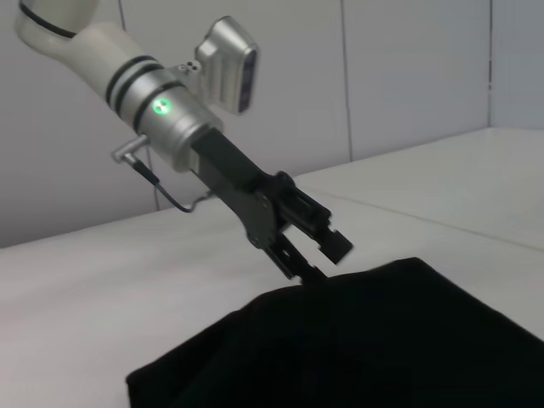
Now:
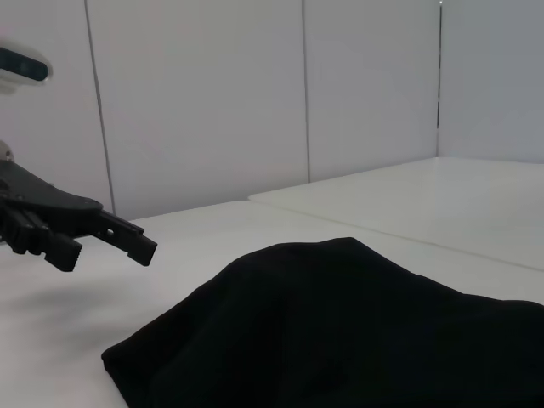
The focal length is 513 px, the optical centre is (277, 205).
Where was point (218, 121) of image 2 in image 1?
[256, 103]
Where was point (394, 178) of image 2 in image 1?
[441, 155]
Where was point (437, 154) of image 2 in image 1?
[489, 123]
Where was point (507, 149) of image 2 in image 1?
out of view
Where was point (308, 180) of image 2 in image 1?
[351, 159]
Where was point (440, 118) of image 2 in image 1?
[493, 86]
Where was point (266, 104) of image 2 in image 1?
[304, 83]
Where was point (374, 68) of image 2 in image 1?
[419, 38]
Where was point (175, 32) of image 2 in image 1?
[209, 16]
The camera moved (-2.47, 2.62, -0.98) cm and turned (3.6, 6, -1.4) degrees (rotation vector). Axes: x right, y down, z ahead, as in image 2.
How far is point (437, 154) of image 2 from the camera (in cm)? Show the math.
In image 1: (489, 123)
Lens distortion: small
Without the rotation = (489, 123) rotated by (-3.6, -6, 1.4) degrees = (429, 162)
Parallax in x = 429 − 437 = -8 px, too small to triangulate
Estimated depth ≈ 128.1 cm
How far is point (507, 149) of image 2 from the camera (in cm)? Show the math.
In image 1: out of view, so can't triangulate
Estimated depth ≈ 115.0 cm
